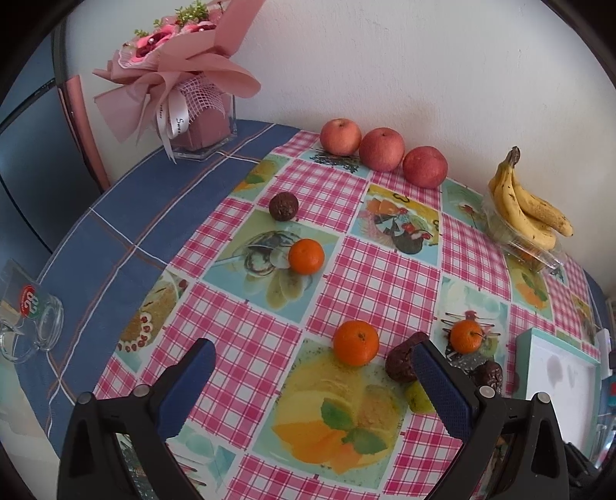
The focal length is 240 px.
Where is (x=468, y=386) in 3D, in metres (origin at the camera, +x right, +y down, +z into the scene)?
(0.058, 0.043, 0.065)

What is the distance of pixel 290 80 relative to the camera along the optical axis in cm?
35.6

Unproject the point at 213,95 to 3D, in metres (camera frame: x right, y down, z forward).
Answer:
(-0.144, -0.256, 0.251)

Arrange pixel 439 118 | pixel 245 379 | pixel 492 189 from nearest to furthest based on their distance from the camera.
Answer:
pixel 245 379
pixel 492 189
pixel 439 118

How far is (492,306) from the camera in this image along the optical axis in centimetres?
23.0

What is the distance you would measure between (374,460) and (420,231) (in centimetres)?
26.7

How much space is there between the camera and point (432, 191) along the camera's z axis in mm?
351

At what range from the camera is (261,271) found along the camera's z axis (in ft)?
0.786

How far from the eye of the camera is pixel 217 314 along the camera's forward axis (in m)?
0.210

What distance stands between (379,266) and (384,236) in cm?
4.4

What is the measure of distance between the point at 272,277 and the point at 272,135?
0.322 metres

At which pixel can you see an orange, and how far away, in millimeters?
(355, 342), 177 millimeters

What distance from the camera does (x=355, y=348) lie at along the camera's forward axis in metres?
0.176

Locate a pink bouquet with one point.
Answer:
[185, 77]

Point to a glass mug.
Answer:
(31,319)

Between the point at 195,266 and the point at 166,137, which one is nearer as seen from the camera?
the point at 195,266

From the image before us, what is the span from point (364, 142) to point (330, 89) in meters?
0.145

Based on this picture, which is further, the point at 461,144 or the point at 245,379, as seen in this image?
the point at 461,144

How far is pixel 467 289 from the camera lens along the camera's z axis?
24.0 centimetres

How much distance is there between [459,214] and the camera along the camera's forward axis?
0.323 m
